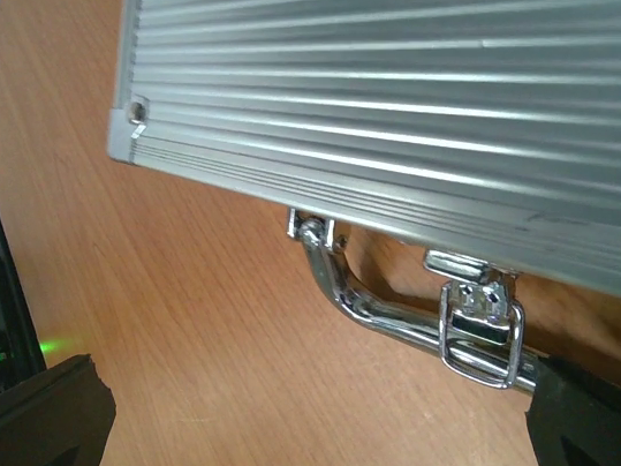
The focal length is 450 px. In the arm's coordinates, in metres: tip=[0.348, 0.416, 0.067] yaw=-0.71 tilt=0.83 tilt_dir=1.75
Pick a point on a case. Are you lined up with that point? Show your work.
Case: at (404, 72)
Where the gripper would land if it went straight down: (417, 343)
Error right in the image ≈ 0.025 m, after correcting for the viewing angle (in raw pixels, the point is left of the landing spot)
Error up in the image ≈ 0.058 m
Image right, in the arm's axes = (cos(yaw), sin(yaw)) = (cos(-0.71), sin(-0.71)) = (0.758, -0.652)
Image up, in the arm's axes = (-sin(yaw), cos(yaw)) = (0.652, 0.758)
Move = error right · image right + error up · image up = 0.025 · (0.758, -0.652) + 0.058 · (0.652, 0.758) = (0.057, 0.028) m
Goal = tip + move = (0.348, 0.416) + (0.057, 0.028) = (0.405, 0.444) m
Length of the move = √(0.057² + 0.028²) = 0.064 m
Lined up (within 0.02 m)? 0.064 ≥ 0.02, so no
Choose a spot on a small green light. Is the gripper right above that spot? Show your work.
Small green light: at (48, 347)
Where the gripper would land if it went straight down: (417, 343)
Error right in the image ≈ -0.302 m
Error up in the image ≈ -0.054 m
Image right, in the arm's axes = (cos(yaw), sin(yaw)) = (cos(-0.71), sin(-0.71)) = (0.758, -0.652)
Image up, in the arm's axes = (-sin(yaw), cos(yaw)) = (0.652, 0.758)
Move = error right · image right + error up · image up = -0.302 · (0.758, -0.652) + (-0.054) · (0.652, 0.758) = (-0.264, 0.156) m
Goal = tip + move = (0.348, 0.416) + (-0.264, 0.156) = (0.084, 0.572) m
Length of the move = √((-0.264)² + 0.156²) = 0.307 m
Lined up (within 0.02 m)? 0.307 ≥ 0.02, so no
